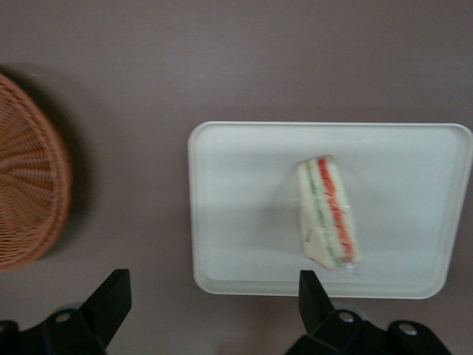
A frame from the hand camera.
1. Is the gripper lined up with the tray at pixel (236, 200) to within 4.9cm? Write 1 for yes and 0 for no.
1
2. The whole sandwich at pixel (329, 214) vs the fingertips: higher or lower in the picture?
Higher.
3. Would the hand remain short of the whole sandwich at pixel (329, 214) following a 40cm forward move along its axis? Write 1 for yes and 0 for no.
0
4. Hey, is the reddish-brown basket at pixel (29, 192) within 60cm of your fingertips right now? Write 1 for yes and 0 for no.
1
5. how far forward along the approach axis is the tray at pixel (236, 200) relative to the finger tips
Approx. 25.6cm.
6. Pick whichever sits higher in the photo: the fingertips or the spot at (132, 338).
The fingertips.
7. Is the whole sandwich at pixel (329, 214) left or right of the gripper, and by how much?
Right: 12.2cm.
